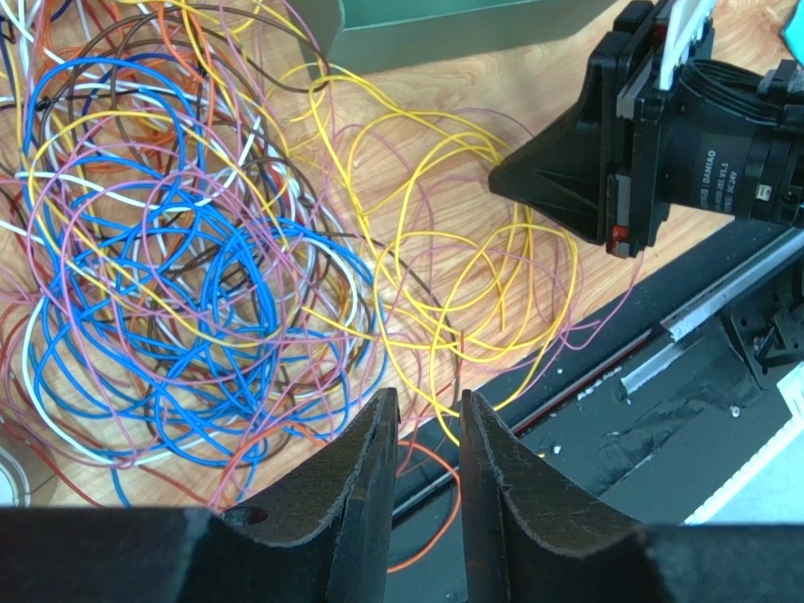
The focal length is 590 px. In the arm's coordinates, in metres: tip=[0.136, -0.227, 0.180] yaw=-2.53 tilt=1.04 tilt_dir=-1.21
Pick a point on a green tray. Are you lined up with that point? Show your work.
Green tray: at (376, 34)
Going straight down, the gripper lands at: (302, 403)
Error right in the image ~ 0.019 m
Error up in the image ~ 0.176 m
Image right, in the arm's axes = (cos(yaw), sin(yaw)) = (cos(-2.53), sin(-2.53)) = (-0.819, -0.574)
Image up, in the arm's axes = (-sin(yaw), cos(yaw)) = (0.574, -0.819)
Move = error right * image right + error up * image up = 0.019 * (-0.819, -0.574) + 0.176 * (0.574, -0.819) = (0.085, -0.155) m
Goal = tip + move = (0.136, -0.227) + (0.085, -0.155) = (0.221, -0.382) m
Distance to move = sqrt(0.085**2 + (-0.155)**2) = 0.177 m
Lined up (within 0.02 m)? 0.177 >= 0.02, so no
